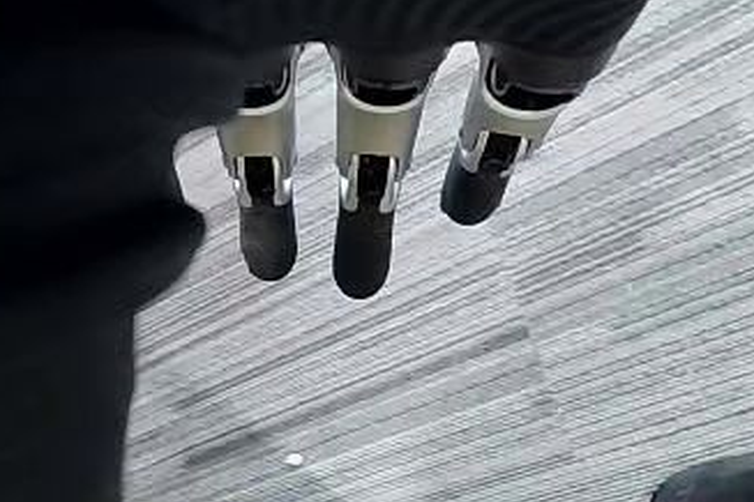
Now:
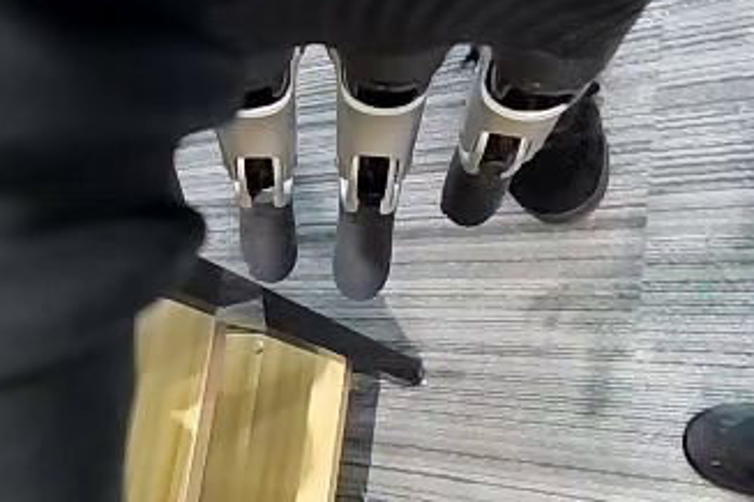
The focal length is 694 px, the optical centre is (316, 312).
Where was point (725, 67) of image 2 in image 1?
[536, 183]
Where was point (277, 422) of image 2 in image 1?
out of view
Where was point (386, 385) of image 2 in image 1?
out of view
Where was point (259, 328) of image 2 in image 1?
out of view
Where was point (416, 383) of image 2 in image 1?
out of view
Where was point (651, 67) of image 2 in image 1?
hidden
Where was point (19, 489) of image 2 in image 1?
on the gripper
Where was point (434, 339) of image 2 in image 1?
out of view
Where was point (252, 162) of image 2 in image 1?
on the gripper
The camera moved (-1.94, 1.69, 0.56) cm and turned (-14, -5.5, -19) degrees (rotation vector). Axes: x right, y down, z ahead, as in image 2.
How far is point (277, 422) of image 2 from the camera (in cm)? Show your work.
Match in image 1: out of view, so can't triangulate
Estimated depth ≈ 56.2 cm
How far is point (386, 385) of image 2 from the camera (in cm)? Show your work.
Match in image 1: out of view, so can't triangulate
Estimated depth ≈ 65.4 cm
